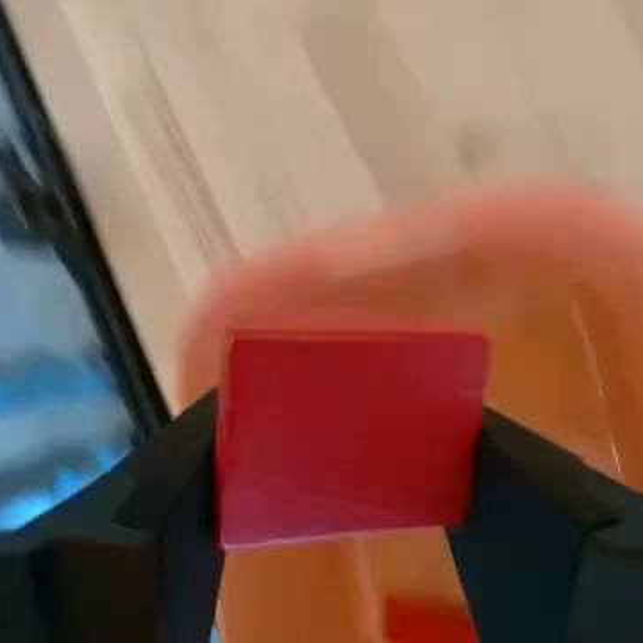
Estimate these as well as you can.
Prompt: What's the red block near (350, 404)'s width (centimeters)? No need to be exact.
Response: ~4cm

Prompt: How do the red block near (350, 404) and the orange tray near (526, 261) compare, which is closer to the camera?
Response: the red block

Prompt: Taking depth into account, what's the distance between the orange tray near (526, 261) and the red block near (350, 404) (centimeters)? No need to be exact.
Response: ~24cm

